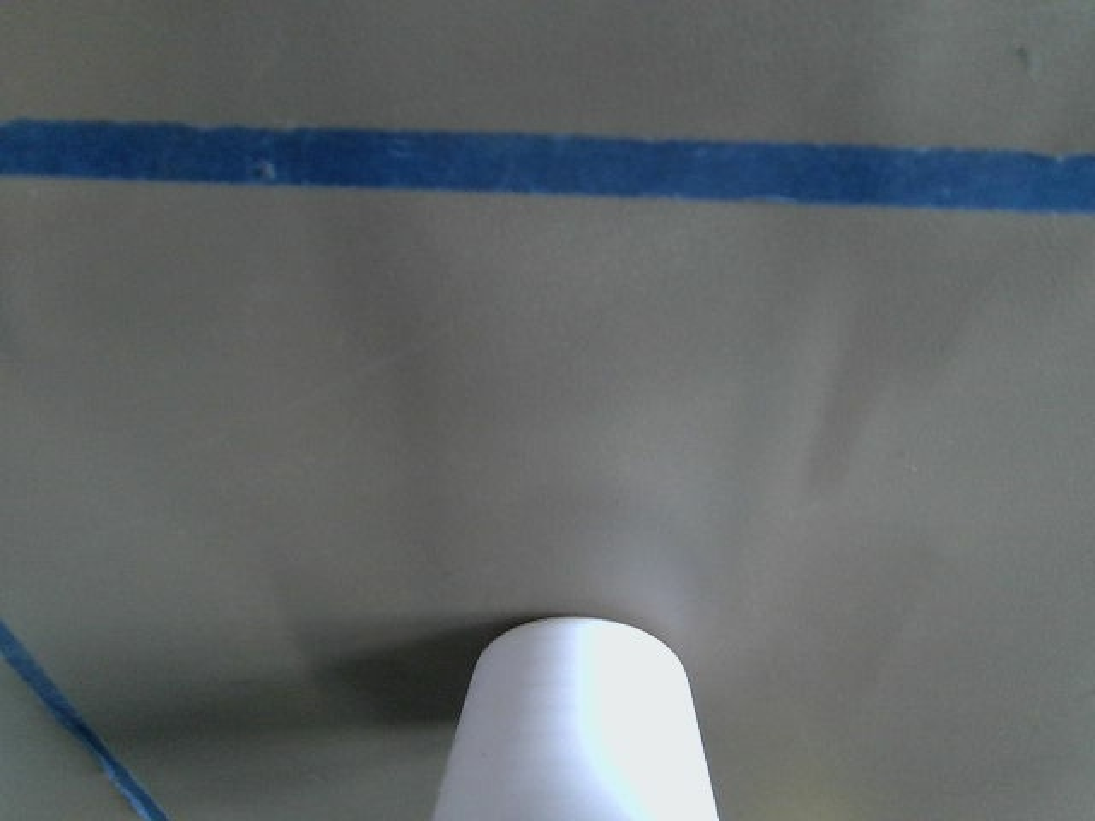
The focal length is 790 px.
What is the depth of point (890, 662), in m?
0.210
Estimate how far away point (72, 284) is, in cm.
13.9
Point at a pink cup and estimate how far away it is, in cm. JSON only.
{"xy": [579, 719], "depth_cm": 17.8}
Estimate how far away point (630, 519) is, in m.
0.176
